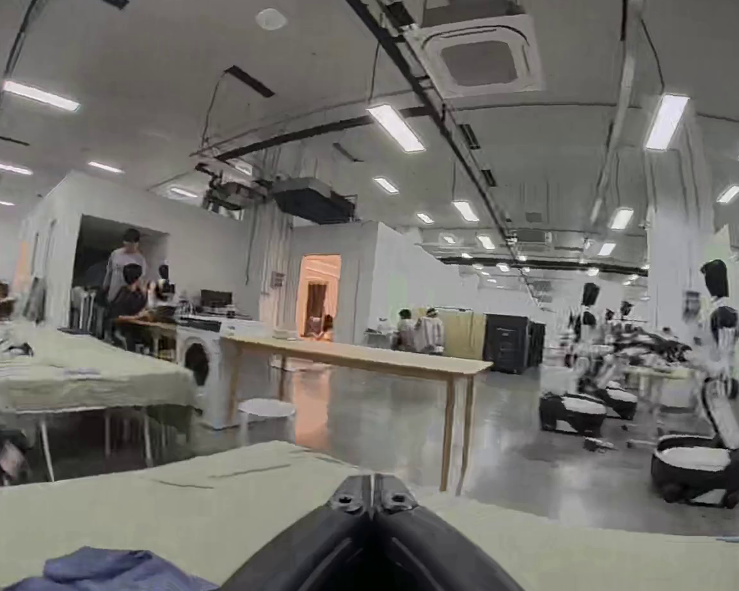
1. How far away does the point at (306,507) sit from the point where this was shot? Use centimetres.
77.8 centimetres
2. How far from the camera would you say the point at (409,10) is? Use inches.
162.9 inches
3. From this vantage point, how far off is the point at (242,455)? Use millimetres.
1053 millimetres
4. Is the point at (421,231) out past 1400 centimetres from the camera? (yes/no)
no
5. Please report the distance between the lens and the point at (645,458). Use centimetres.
226.3 centimetres
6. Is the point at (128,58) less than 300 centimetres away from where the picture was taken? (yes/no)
no
